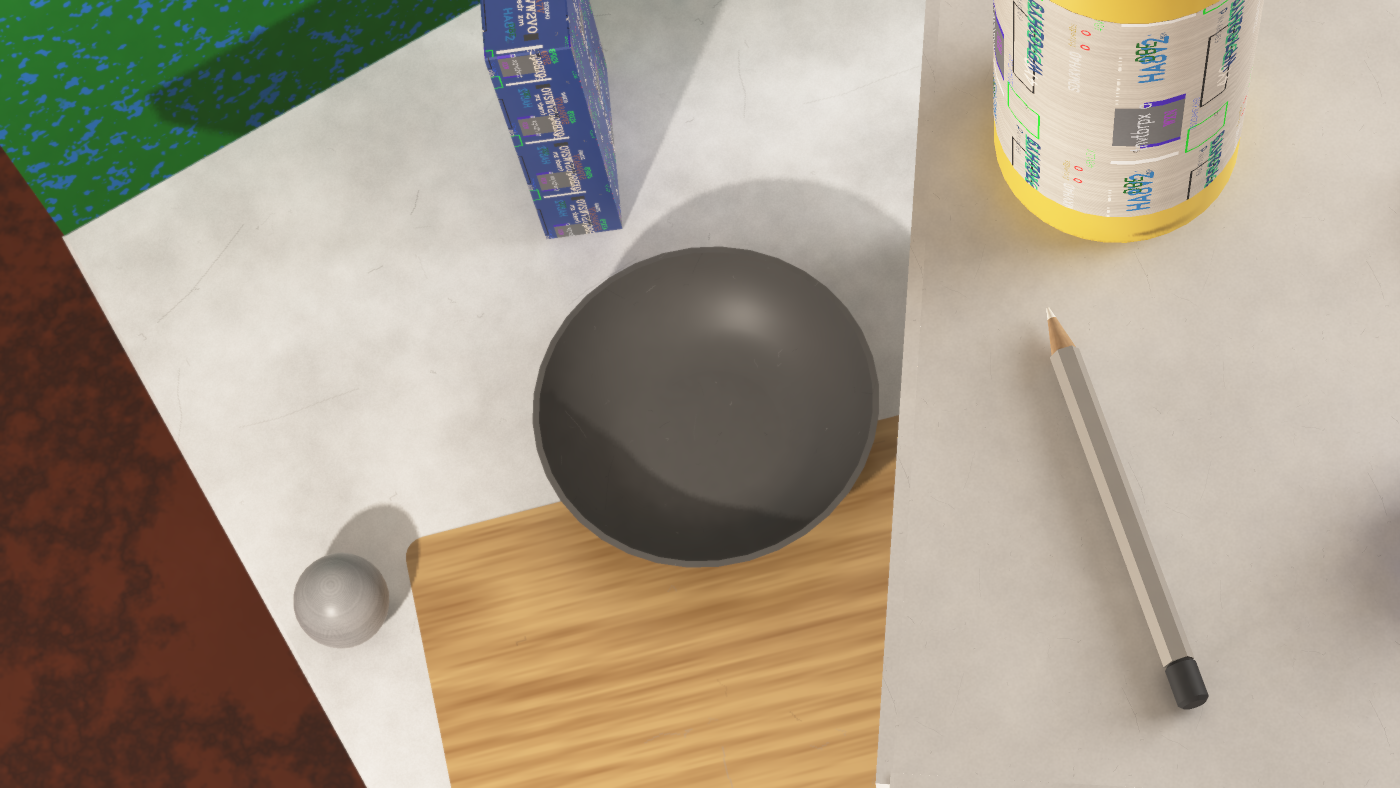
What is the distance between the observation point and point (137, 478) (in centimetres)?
203.9

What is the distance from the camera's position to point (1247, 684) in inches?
25.90

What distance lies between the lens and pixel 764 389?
1.27 metres

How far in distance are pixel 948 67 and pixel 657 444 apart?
1.798 feet

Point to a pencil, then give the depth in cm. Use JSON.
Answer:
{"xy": [1126, 520], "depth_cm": 67.0}

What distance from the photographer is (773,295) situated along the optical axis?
1266mm

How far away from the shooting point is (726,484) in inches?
49.29

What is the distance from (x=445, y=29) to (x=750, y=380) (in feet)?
0.84

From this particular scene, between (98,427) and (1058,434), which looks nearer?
(1058,434)

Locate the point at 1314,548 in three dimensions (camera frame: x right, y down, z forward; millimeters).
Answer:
(153, 38, 670)

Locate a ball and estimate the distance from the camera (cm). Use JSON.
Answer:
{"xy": [341, 600], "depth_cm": 120.9}

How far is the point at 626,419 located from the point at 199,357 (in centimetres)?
21.5

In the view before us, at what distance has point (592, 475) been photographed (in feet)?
4.10

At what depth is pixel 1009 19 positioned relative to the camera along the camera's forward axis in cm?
64.0

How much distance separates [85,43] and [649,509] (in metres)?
0.43

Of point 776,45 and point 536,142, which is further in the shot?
point 776,45

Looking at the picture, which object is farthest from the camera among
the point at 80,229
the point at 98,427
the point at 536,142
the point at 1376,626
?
the point at 98,427

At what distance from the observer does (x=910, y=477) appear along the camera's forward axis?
0.69 m

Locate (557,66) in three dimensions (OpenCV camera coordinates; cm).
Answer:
(-6.2, -14.2, 117.0)
